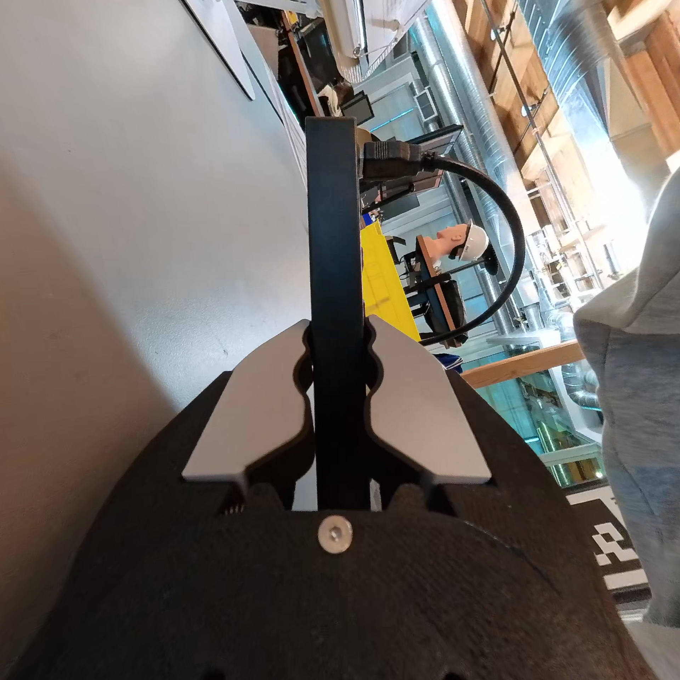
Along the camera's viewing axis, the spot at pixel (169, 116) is 0.174 m out.
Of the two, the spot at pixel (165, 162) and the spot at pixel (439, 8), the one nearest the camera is the spot at pixel (165, 162).
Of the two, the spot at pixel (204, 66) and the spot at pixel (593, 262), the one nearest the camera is the spot at pixel (204, 66).
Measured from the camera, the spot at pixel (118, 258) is 0.108 m away.
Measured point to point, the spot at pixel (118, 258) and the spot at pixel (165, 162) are 0.082 m apart.
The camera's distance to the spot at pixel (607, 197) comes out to 2.278 m.
